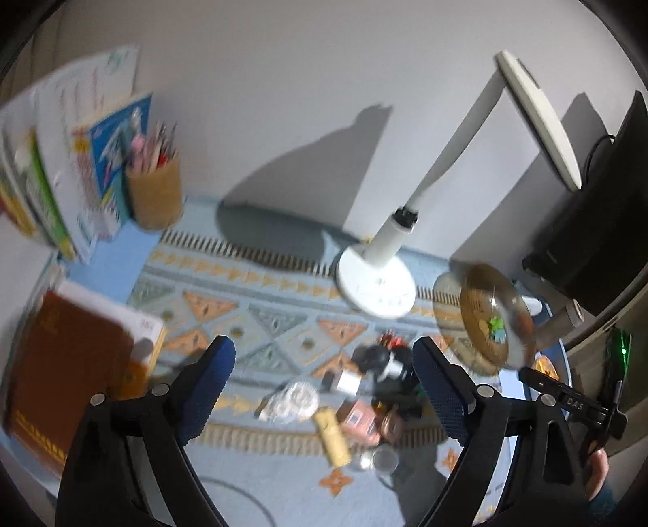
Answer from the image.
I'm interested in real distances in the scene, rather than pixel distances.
direct distance pixel (248, 241)–pixel (239, 232)	0.025 meters
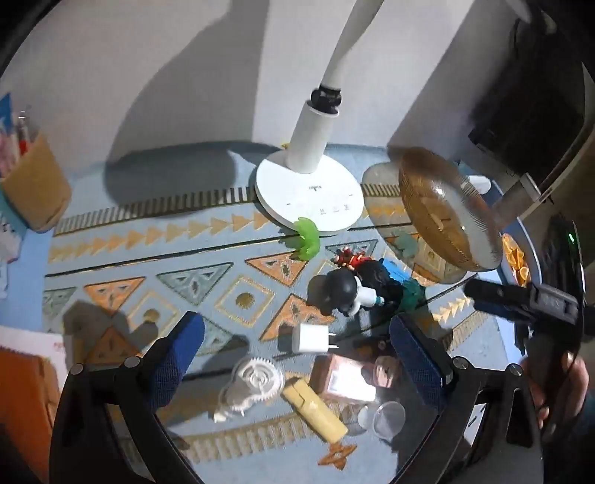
direct distance pixel (385, 75)–pixel (348, 345)	0.387 meters
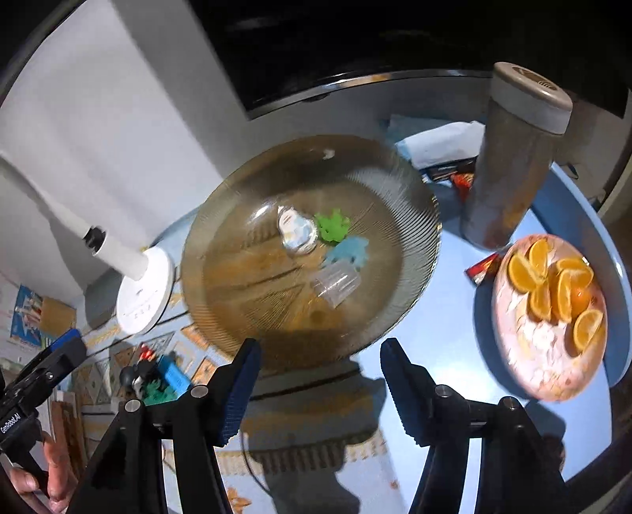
direct distance pixel (510, 186)–pixel (222, 408)	0.245 meters
